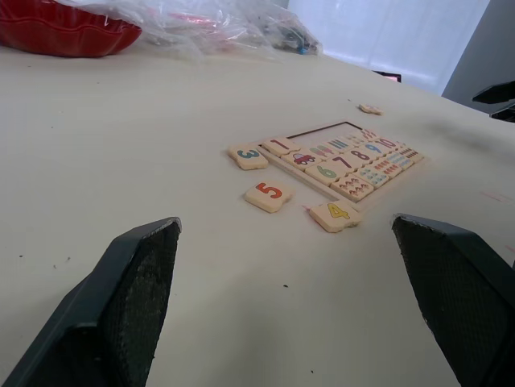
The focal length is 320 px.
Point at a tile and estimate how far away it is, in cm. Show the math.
Location: (267, 195)
Endpoints: (253, 186), (284, 202)
Size in the image = √((284 - 253)² + (202 - 186)²) = 35 px
Actual size ≈ 2.7 cm
Depth = focal length · actual size / size in the image = 320 · 2.7 / 35 = 24.7 cm
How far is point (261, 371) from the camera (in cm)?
13.2
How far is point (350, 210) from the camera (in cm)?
24.5
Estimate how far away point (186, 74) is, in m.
0.462
